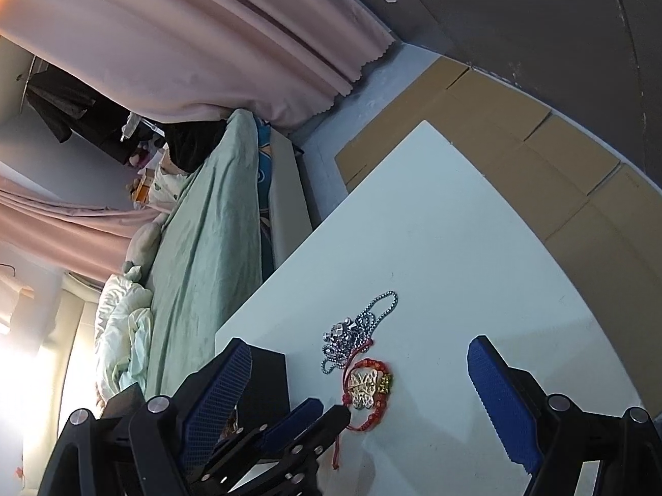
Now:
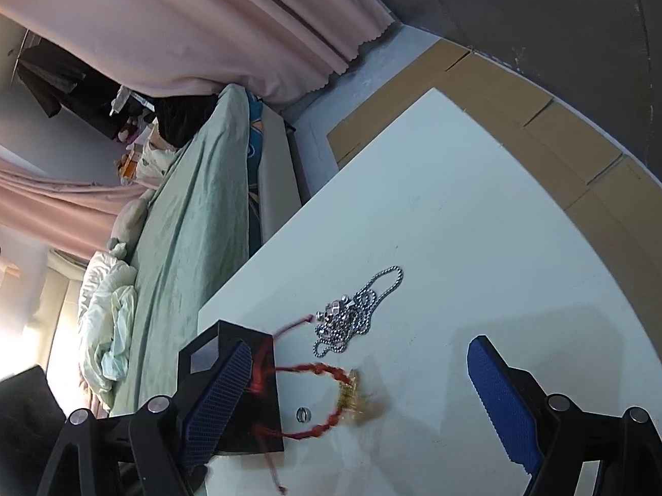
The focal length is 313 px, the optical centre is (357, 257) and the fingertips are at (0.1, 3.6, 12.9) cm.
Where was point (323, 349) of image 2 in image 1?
[330, 366]
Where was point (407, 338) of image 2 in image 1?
[404, 355]
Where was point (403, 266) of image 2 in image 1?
[398, 291]
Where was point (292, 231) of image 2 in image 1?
[301, 259]
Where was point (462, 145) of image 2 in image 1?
[450, 174]
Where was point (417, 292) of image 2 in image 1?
[411, 314]
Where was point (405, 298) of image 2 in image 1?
[402, 319]
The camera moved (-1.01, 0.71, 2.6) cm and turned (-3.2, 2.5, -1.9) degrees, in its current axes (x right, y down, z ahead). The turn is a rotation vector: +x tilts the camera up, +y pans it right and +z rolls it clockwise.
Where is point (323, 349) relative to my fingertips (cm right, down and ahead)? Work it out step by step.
Same point in image 1: (330, 366)
Lens distortion: small
With the camera's turn undone = (330, 366) rotated by (3.2, -2.5, 1.9) degrees = (314, 346)
Shift in x = 314 - 323 = -9 px, too small to triangulate
Estimated depth ≈ 24.2 cm
Right of the camera ≈ -2.7 cm
Down from the camera ≈ 7.4 cm
Offset = (right, down, depth) - fingertips = (-2.7, 7.4, 24.2) - (0.1, 3.6, 12.9) = (-2.8, 3.8, 11.3) cm
Is that point where the fingertips would close? no
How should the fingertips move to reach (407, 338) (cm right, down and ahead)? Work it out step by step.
Same point in image 1: (404, 355)
Lens distortion: small
With the camera's turn undone = (404, 355) rotated by (3.2, -2.5, 1.9) degrees = (387, 337)
Shift in x = 387 - 407 = -20 px
Pixels from centre = 387 - 357 = 30 px
Depth = (focal length * move right - pixels from centre * move ahead) / shift = (313 * (-1.01) - 30 * 2.6) / (-20) = (-316.13 - 78) / (-20) = -394.13 / (-20) = 19.7 cm
Right of the camera ≈ 3.2 cm
Down from the camera ≈ 5.3 cm
Offset = (right, down, depth) - fingertips = (3.2, 5.3, 19.7) - (0.1, 3.6, 12.9) = (3.1, 1.7, 6.8) cm
Is that point where the fingertips would close? no
